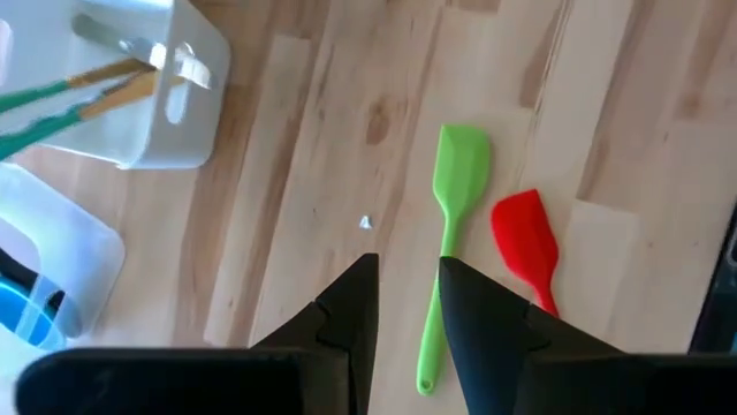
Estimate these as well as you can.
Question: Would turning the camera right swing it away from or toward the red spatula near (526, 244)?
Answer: Toward.

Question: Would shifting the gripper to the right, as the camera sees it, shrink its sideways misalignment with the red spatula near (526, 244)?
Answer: Yes.

